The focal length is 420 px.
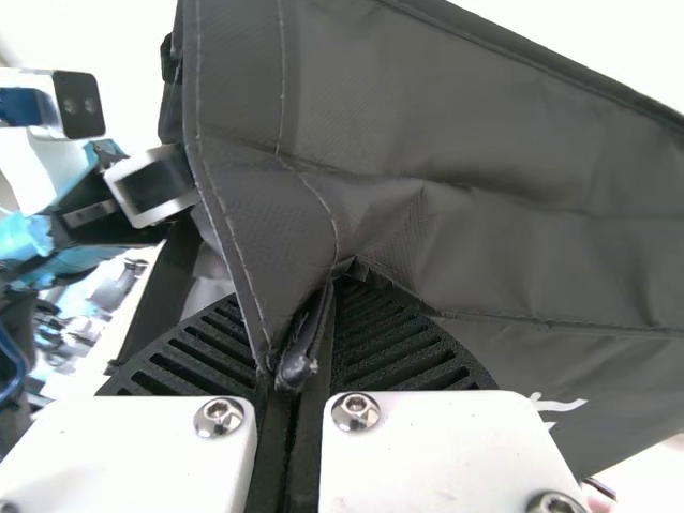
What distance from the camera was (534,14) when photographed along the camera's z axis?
16.69 inches

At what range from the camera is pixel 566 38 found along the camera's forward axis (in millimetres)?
428

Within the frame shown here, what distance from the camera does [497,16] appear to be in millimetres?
449

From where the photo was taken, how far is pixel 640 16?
0.375 meters

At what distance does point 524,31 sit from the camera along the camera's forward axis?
447 millimetres

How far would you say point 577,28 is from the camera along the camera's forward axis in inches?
16.26

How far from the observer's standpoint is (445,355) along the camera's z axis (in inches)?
3.34

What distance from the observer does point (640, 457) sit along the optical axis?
0.387 meters

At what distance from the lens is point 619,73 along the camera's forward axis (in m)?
0.432

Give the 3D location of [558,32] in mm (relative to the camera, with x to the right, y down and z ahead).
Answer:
(223, -231, 428)
